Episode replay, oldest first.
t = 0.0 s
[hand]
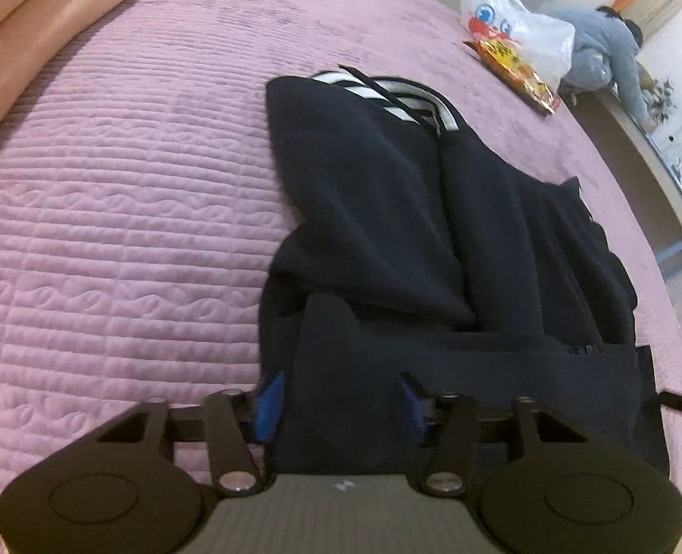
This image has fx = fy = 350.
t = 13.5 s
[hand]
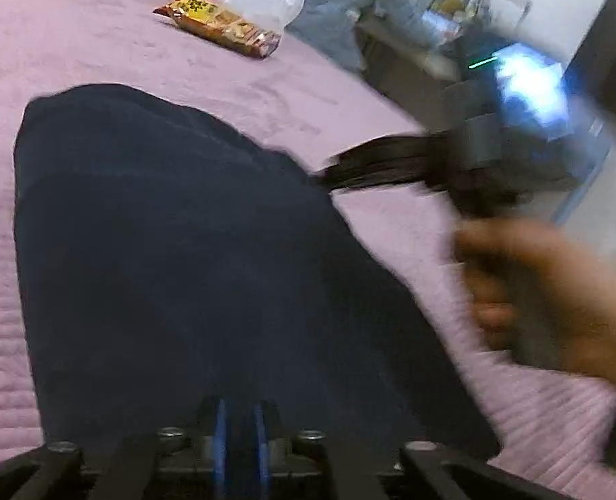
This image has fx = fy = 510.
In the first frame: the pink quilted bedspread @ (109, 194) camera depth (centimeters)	18
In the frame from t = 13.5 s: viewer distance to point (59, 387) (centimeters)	16
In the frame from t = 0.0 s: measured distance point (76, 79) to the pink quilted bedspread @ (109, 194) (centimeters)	15
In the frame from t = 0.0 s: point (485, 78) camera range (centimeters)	60
